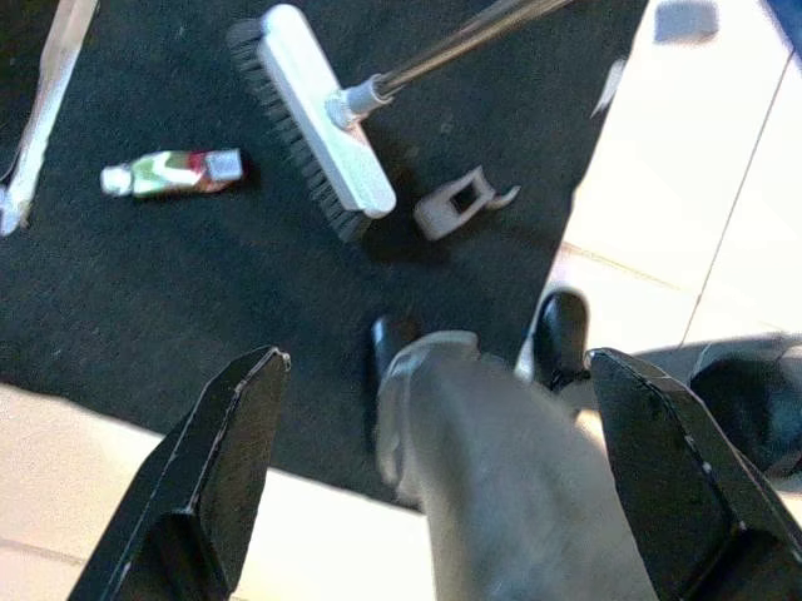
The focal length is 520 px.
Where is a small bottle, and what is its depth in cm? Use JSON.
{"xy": [171, 173], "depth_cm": 58.0}
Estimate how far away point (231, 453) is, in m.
0.08
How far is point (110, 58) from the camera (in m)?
0.59
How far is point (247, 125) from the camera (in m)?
0.61
